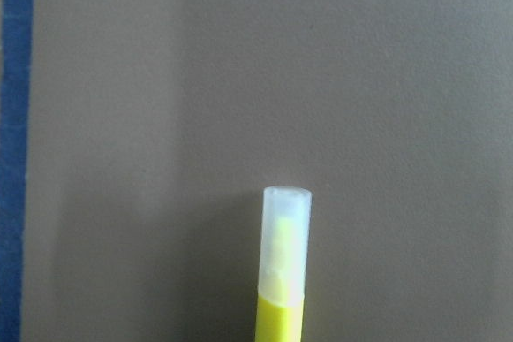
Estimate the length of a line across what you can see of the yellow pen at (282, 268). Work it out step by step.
Actual size ≈ 1.5 cm
Edges: (259, 267), (305, 270)
Apparent size = sqrt((305 - 259)^2 + (270 - 267)^2) = 46 px
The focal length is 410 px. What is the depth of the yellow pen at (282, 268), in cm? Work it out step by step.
Depth = focal length * actual size / apparent size = 410 * 1.5 / 46 = 13.4 cm
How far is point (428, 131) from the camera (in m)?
0.141
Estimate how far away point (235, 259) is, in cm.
14.4
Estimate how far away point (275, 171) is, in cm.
14.1
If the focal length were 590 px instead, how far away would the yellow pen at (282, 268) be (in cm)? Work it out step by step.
Depth = focal length * actual size / apparent size = 590 * 1.5 / 46 = 19.2 cm
